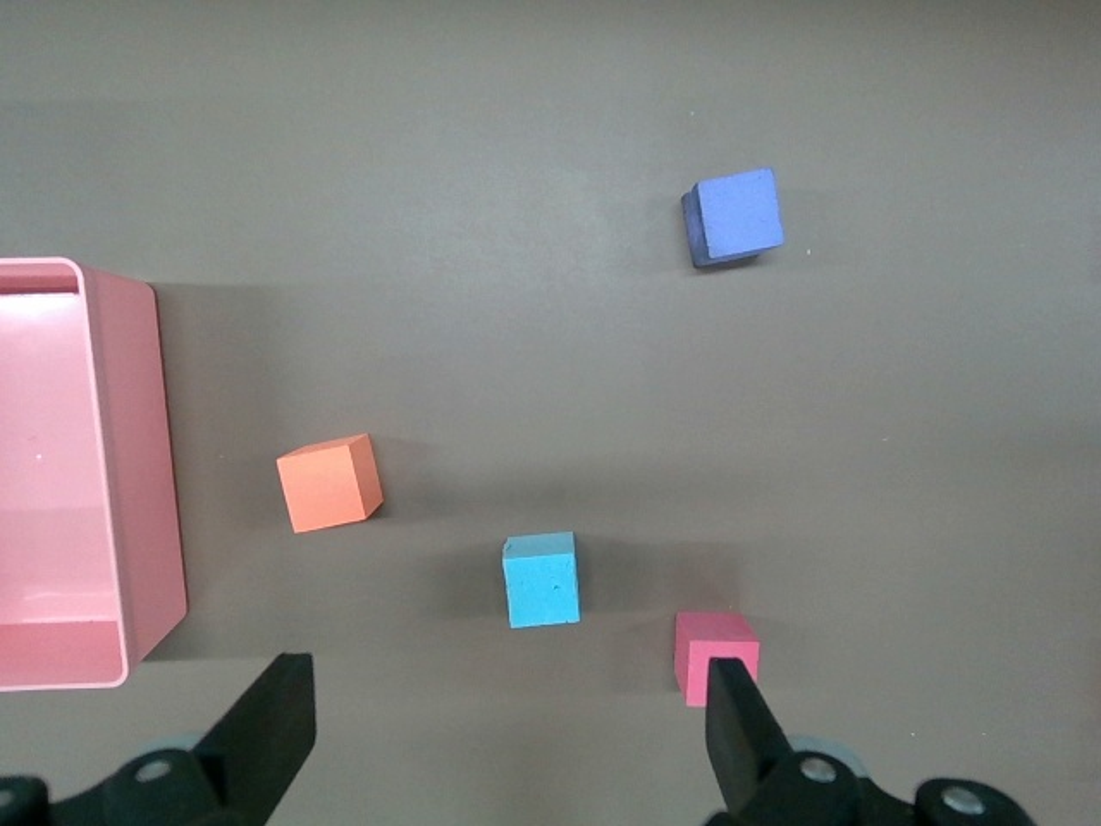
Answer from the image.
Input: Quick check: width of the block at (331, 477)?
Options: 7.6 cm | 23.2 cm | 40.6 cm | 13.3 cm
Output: 7.6 cm
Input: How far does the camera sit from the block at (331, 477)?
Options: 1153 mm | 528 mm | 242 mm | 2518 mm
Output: 528 mm
